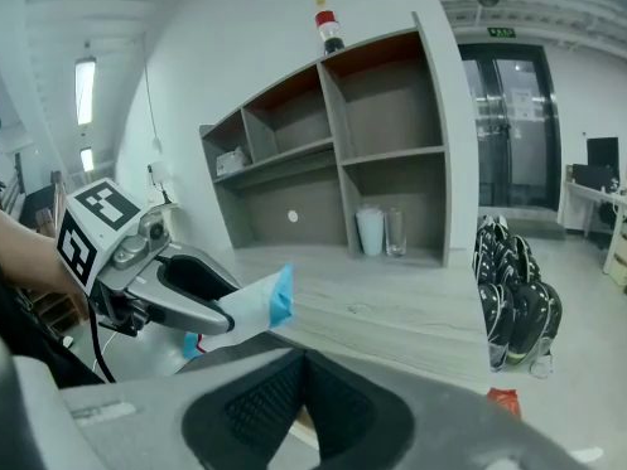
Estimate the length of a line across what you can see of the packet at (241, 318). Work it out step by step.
Real size ≈ 4.4 cm
Edge pixels: (230, 295), (251, 337)
Size in pixels = sqrt((251 - 230)^2 + (337 - 295)^2) = 47 px
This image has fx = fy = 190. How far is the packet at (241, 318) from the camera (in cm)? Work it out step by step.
Depth = focal length * real size / size in pixels = 190 * 4.4 / 47 = 17.8 cm
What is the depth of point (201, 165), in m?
1.015
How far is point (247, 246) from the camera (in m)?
0.931
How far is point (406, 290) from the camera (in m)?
0.375
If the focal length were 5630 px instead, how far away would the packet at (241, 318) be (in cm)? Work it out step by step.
Depth = focal length * real size / size in pixels = 5630 * 4.4 / 47 = 527.1 cm
